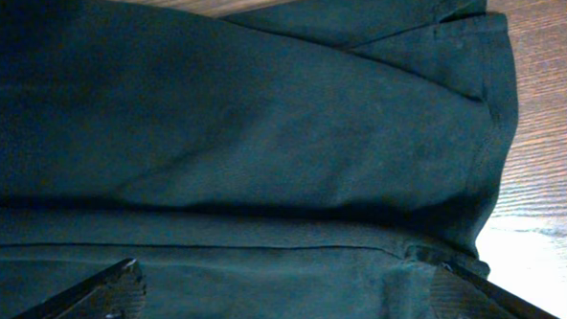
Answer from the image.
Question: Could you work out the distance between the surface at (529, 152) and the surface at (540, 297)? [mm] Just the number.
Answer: 99

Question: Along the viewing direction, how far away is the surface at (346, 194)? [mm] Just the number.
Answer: 205

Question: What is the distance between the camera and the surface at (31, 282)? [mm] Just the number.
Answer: 220

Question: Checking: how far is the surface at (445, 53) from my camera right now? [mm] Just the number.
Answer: 193

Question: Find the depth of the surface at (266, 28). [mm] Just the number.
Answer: 199

